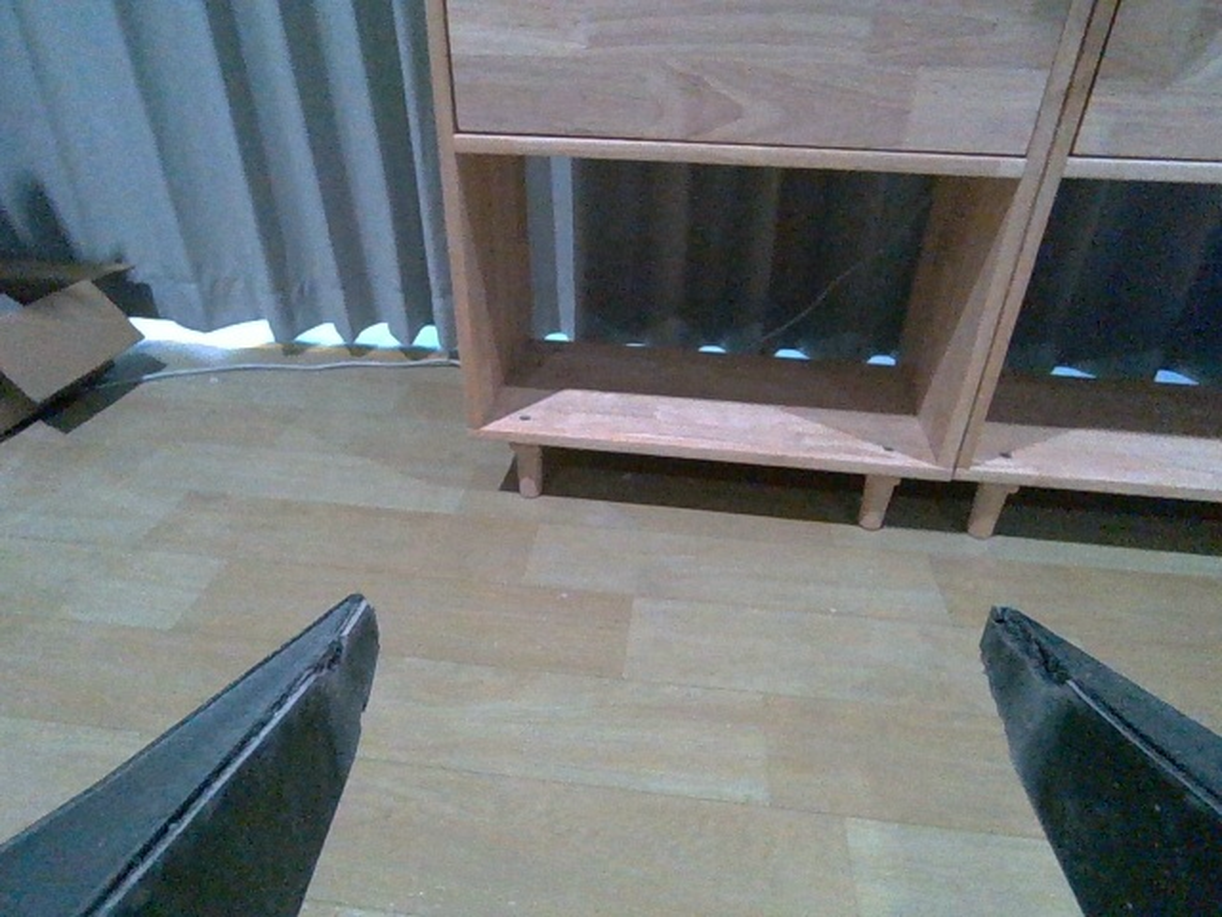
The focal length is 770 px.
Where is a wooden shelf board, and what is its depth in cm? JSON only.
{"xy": [579, 396], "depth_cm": 104.6}
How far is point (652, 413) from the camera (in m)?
1.010
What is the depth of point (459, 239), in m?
0.869
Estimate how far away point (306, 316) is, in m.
1.272
